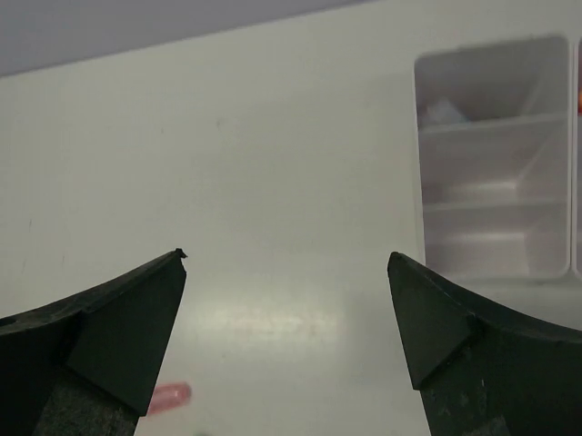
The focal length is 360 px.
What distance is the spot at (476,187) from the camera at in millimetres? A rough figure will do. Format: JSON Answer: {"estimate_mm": 332}
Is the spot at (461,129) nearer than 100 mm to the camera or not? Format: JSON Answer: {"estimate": false}
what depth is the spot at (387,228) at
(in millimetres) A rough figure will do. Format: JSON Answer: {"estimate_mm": 349}
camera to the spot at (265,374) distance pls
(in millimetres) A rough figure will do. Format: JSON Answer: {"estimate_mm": 340}
